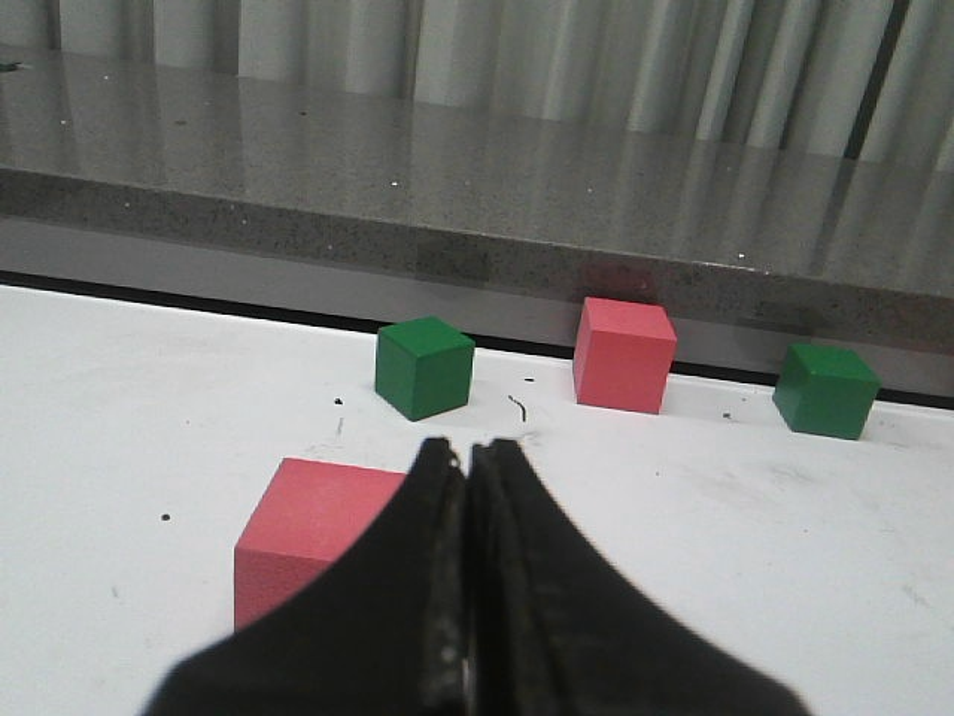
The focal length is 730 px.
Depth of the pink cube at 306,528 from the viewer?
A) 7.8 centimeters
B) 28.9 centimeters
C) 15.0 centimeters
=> B
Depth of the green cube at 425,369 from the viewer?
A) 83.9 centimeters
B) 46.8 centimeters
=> B
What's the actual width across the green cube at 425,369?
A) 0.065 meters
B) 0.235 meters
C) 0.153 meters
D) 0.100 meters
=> A
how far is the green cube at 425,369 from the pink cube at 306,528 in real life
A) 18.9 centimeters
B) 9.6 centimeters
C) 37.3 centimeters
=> A
